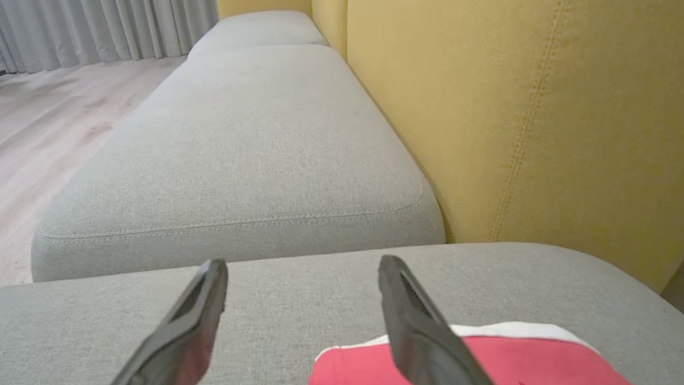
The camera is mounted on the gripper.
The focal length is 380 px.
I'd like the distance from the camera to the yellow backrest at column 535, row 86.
About 39.9 cm
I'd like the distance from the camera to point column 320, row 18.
About 188.6 cm
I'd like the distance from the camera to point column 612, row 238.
About 47.1 cm
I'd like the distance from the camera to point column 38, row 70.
About 303.3 cm
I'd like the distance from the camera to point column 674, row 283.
About 56.2 cm
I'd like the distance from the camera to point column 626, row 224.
About 46.4 cm
